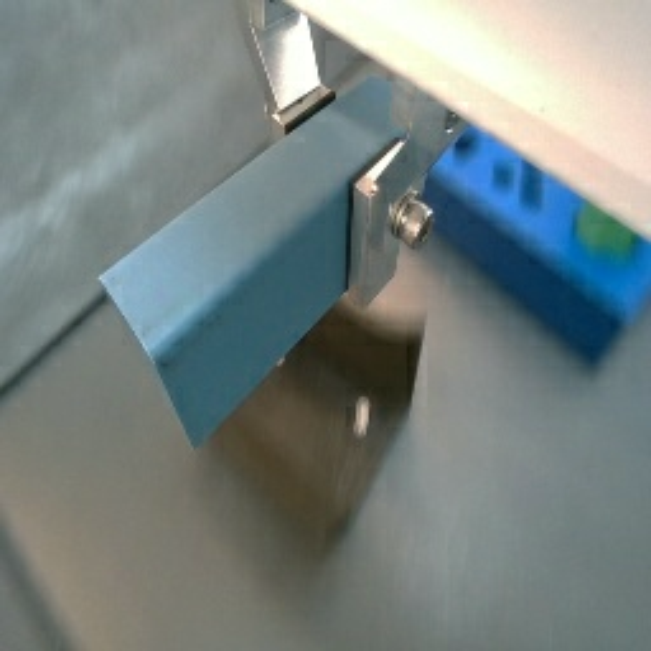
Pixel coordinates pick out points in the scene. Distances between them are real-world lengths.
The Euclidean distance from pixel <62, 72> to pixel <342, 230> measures 369 millimeters.
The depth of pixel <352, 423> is 280 millimeters.
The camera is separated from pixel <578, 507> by 251 millimeters.
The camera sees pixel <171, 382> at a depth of 88 millimeters.
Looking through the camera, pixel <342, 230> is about 111 millimeters away.
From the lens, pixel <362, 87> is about 127 millimeters away.
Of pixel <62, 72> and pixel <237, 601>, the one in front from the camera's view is pixel <237, 601>.
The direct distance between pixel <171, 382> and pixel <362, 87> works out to 90 millimeters.
